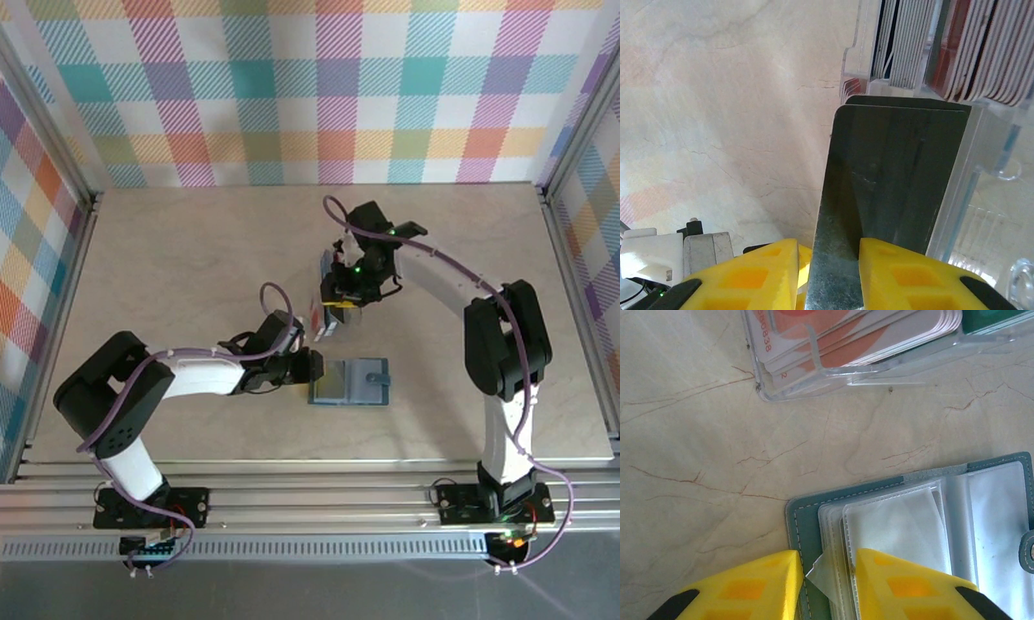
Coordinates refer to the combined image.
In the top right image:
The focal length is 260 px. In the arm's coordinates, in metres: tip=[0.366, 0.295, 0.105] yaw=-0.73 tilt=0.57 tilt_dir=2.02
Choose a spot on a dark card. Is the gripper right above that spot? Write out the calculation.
Dark card: pixel (898, 168)
Going straight down, the gripper lands at: (828, 251)
Offset right in the image ≈ 0.021 m
Offset up in the image ≈ 0.032 m
Image right, in the arm's axes = (cos(yaw), sin(yaw)) = (cos(-0.73), sin(-0.73)) = (0.745, -0.667)
Image up, in the arm's axes = (-sin(yaw), cos(yaw)) = (0.667, 0.745)
Move = offset right × image right + offset up × image up = 0.021 × (0.745, -0.667) + 0.032 × (0.667, 0.745) = (0.037, 0.010) m
Target = tip + move = (0.366, 0.295) + (0.037, 0.010) = (0.403, 0.305) m
Distance to move = √(0.037² + 0.010²) = 0.038 m
Lined up (within 0.02 m)? 0.038 ≥ 0.02, so no
